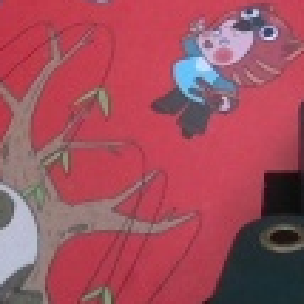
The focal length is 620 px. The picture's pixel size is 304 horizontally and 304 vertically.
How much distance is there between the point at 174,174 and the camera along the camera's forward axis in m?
0.095

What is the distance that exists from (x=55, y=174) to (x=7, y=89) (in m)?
0.022

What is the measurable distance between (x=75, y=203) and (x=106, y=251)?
0.90 inches

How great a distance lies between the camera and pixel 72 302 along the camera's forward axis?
9.0cm

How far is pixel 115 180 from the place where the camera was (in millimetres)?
110

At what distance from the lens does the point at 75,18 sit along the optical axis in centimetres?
13.2

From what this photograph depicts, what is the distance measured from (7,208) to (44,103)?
0.083 feet

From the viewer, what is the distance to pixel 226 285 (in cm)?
6.2

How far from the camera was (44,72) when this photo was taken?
128 millimetres

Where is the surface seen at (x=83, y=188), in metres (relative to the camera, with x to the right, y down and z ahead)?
(-0.011, 0.006, 0.114)

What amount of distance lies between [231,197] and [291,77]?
0.022 m

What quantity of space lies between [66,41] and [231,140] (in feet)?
0.163

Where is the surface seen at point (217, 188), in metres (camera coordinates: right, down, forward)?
(0.010, 0.005, 0.092)

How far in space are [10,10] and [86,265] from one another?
0.067 meters

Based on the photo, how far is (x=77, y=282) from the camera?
0.299ft

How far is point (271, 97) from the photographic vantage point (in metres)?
0.097

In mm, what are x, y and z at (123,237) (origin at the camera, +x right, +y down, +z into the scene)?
(-3, 12, 92)

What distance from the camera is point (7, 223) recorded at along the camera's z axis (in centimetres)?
10.3

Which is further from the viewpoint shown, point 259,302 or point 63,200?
point 63,200
